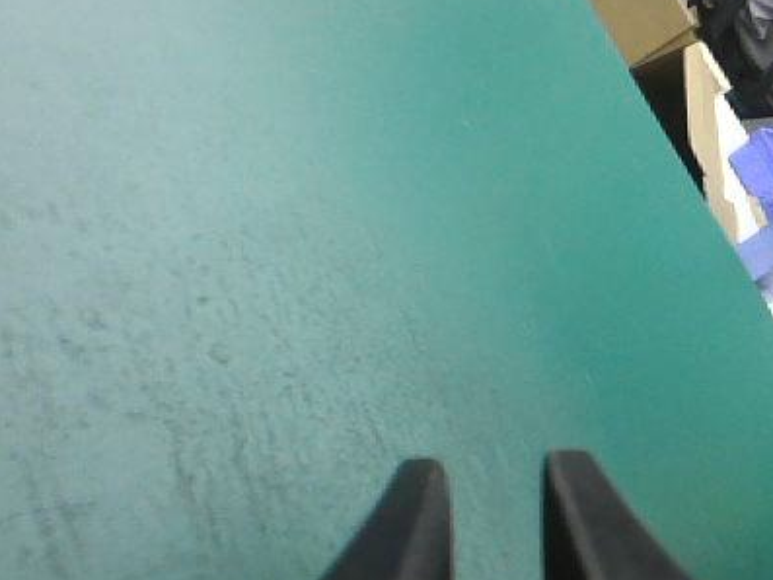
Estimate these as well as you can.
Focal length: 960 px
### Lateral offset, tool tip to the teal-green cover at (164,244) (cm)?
Maybe 13.0cm to the left.

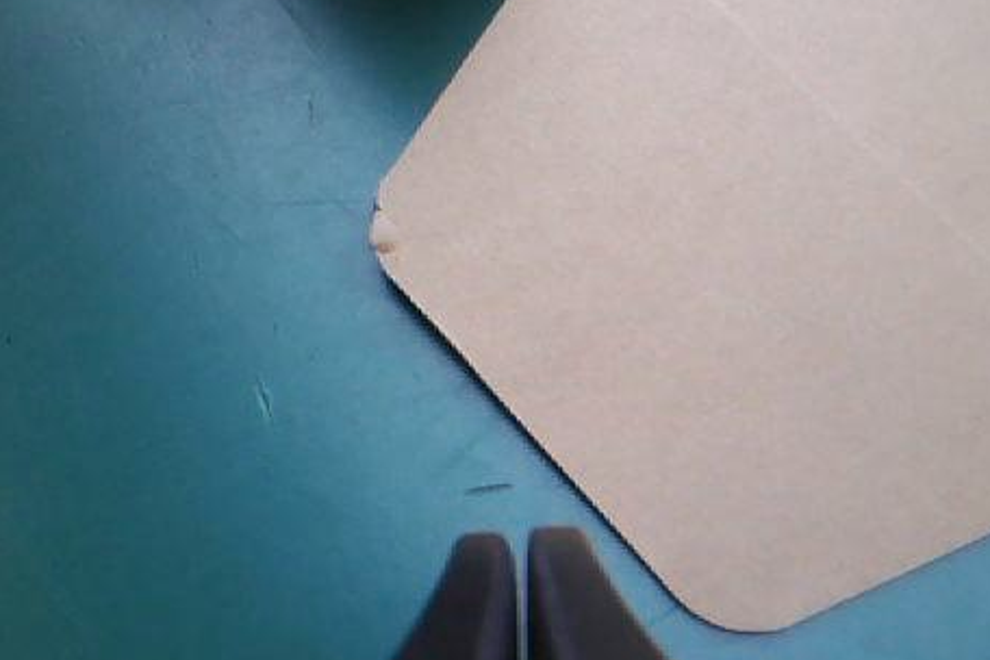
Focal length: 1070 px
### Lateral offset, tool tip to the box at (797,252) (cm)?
Maybe 6.3cm to the right.

